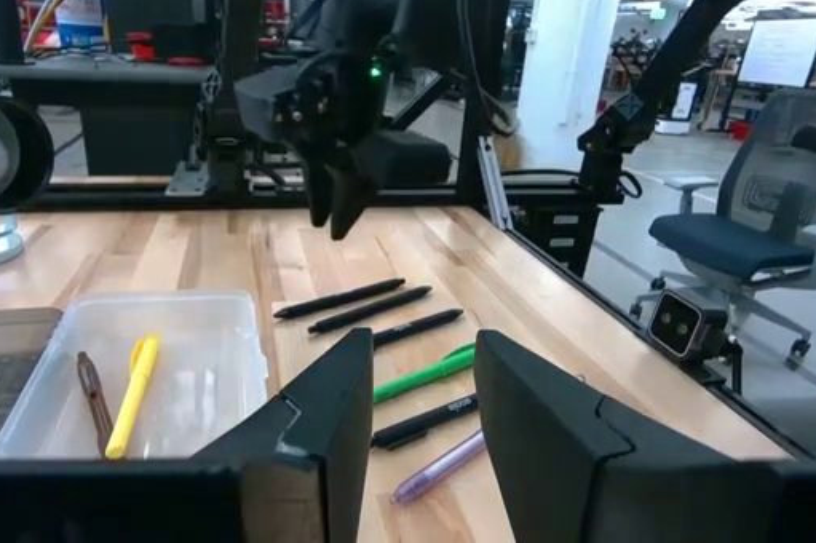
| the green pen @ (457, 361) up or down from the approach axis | Down |
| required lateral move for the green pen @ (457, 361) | Right |
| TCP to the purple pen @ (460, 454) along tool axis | 0.166 m |
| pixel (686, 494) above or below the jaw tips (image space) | Below |
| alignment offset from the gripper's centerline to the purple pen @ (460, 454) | Right by 0.041 m / down by 0.169 m |
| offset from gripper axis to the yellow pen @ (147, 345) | Left by 0.184 m / down by 0.137 m |
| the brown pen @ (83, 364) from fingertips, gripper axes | Left by 0.217 m / down by 0.136 m / forward by 0.215 m |
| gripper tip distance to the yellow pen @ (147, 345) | 0.334 m |
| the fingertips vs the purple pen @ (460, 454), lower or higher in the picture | Higher |
